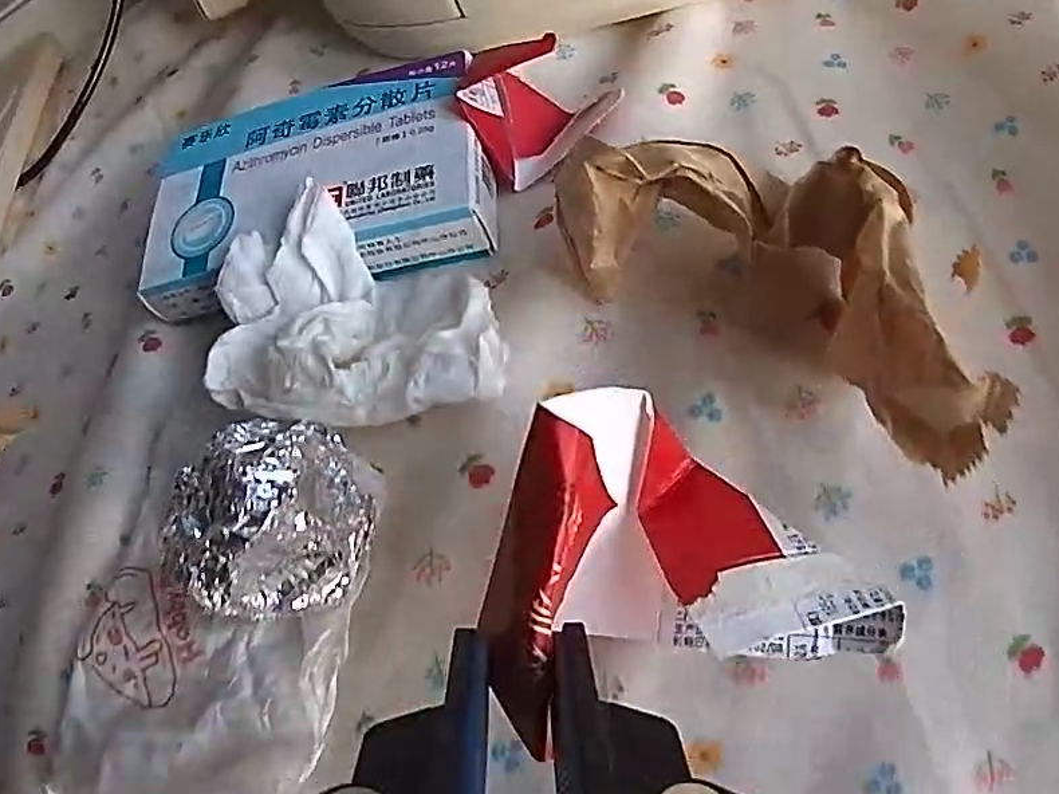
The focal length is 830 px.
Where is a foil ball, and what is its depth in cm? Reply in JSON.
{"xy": [271, 518], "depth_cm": 15.8}
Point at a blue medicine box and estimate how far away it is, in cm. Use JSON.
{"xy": [322, 176], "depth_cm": 22.0}
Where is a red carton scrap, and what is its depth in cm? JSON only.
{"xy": [532, 121], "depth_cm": 23.2}
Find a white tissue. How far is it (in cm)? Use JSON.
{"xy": [350, 321], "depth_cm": 19.7}
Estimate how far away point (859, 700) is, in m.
0.140
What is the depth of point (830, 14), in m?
0.226
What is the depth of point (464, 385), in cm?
18.0
